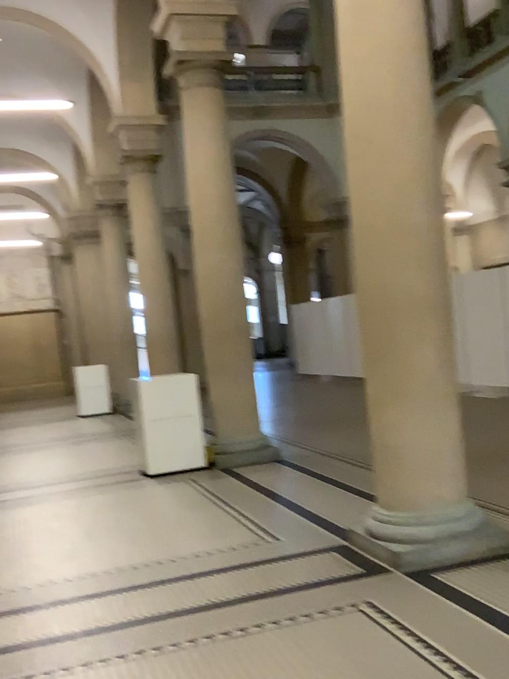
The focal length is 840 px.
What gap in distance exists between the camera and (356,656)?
340cm

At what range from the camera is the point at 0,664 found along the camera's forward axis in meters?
3.77

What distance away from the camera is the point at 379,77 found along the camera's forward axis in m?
4.57

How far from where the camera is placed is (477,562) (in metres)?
4.38

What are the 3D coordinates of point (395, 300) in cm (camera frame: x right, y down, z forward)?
(79, -22, 464)

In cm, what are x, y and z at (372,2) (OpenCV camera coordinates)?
(63, -180, 455)

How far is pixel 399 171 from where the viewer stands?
4.62 metres

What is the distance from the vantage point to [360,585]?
4.27 metres

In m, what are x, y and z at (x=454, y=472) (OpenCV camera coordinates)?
(1.13, 0.75, 4.65)

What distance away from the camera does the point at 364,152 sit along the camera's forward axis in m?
4.62

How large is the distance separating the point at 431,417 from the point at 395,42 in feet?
6.72

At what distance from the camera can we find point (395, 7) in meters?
4.60

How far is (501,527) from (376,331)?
1.33m

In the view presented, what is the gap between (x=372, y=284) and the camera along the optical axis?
4689 millimetres
